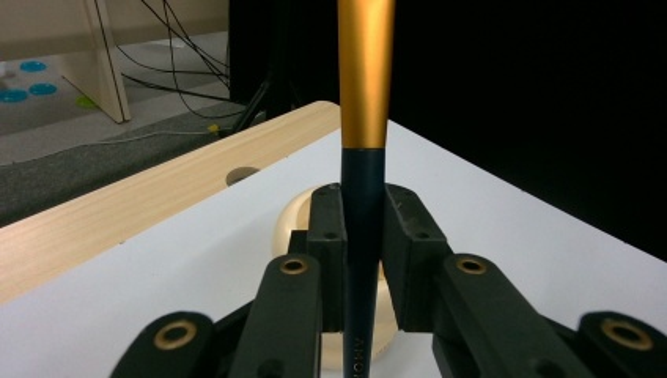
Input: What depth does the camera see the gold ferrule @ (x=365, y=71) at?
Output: 8.0 centimeters
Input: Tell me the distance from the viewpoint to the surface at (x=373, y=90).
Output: 8.2 centimeters
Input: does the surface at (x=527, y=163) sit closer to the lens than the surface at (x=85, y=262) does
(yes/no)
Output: no
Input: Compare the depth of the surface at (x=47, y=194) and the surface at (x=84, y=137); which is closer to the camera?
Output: the surface at (x=47, y=194)
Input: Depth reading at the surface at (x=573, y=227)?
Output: 40.3 centimeters
